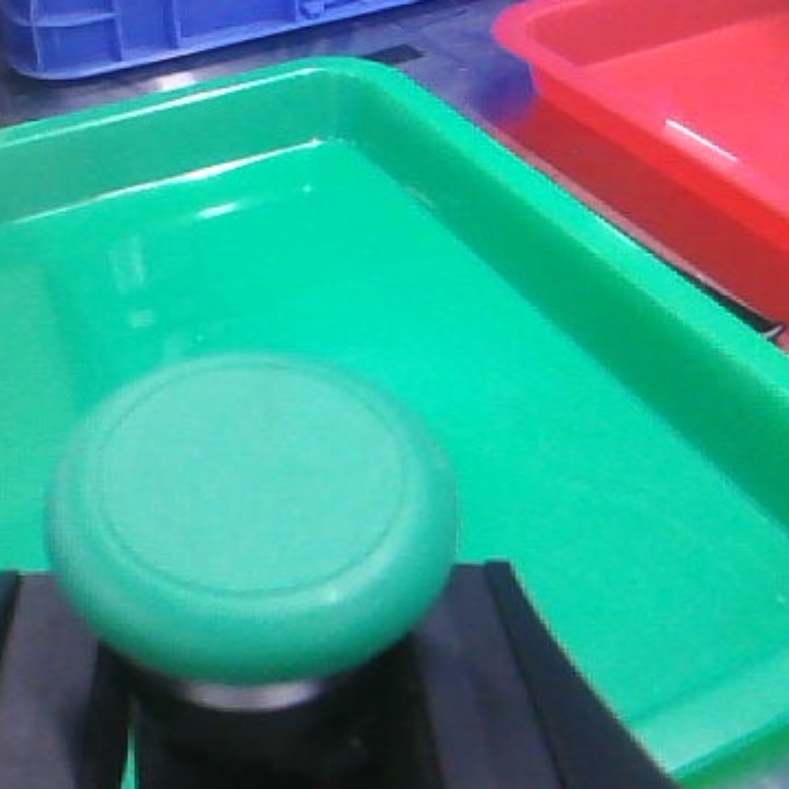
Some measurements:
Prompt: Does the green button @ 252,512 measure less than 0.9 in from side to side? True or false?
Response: false

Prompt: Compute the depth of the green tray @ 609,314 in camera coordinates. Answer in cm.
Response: 34.0 cm

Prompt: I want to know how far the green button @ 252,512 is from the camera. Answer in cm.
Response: 9.0 cm

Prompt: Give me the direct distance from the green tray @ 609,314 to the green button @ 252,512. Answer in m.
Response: 0.275 m

